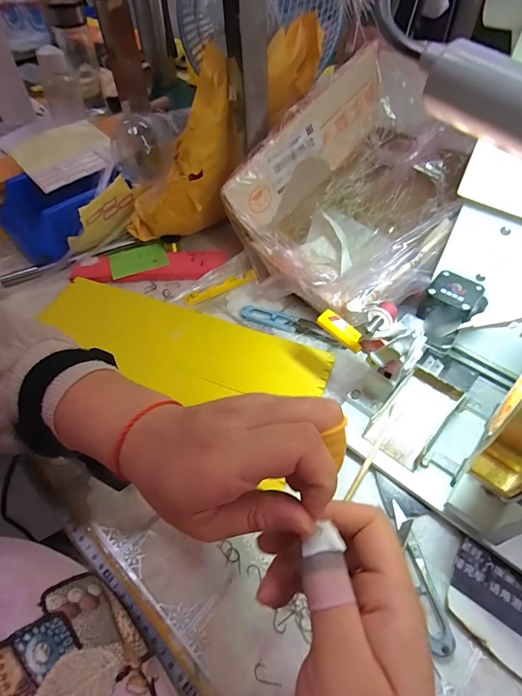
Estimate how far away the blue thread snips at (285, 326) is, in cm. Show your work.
Edge pixels: (239, 314), (342, 344)
Actual size ≈ 12.7 cm
Size in the image = sqrt((342 - 239)^2 + (344 - 314)^2) = 107 px
Focal length ≈ 390 px
Distance from the camera = focal length * actual size / size in the image = 390 * 12.7 / 107 = 46.3 cm
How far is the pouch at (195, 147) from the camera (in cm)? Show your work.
Edge pixels: (232, 62), (143, 241)
Actual size ≈ 24.8 cm
Size in the image = sqrt((232 - 143)^2 + (241 - 62)^2) = 200 px
Distance from the camera = focal length * actual size / size in the image = 390 * 24.8 / 200 = 48.4 cm
